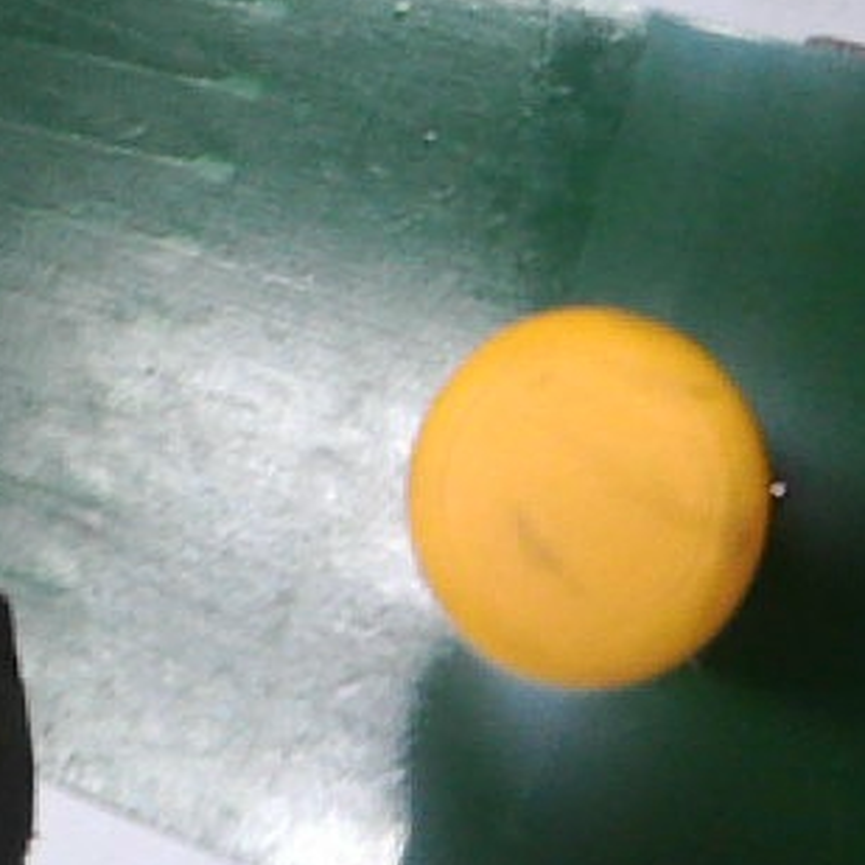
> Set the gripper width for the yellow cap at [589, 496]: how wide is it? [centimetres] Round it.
4 cm
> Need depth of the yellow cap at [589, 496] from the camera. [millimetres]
150 mm
